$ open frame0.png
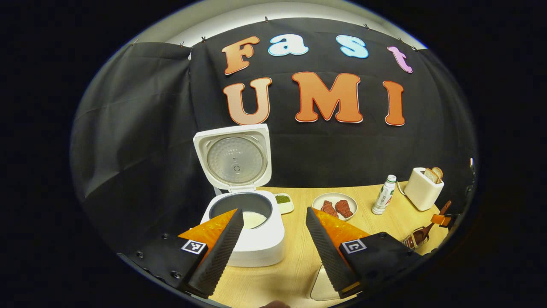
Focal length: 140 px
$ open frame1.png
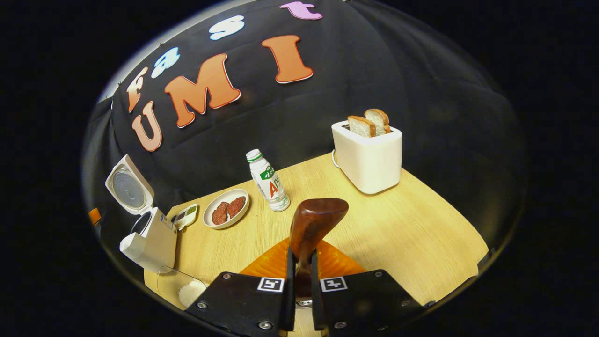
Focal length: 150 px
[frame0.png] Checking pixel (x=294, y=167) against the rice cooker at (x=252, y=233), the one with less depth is the rice cooker at (x=252, y=233).
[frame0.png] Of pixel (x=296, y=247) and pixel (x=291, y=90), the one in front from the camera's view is pixel (x=296, y=247).
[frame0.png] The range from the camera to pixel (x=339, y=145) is 64.4 centimeters.
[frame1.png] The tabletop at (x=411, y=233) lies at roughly 21.1 centimeters from the camera.
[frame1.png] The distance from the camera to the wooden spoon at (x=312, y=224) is 8.0 centimeters.
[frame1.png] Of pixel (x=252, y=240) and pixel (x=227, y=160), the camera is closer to pixel (x=252, y=240).
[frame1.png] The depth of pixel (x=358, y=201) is 35.0 centimeters.
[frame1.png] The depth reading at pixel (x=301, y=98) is 55.3 centimeters.
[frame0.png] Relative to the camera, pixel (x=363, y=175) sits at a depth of 64.5 centimeters.
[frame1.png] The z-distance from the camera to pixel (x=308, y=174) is 54.3 centimeters.
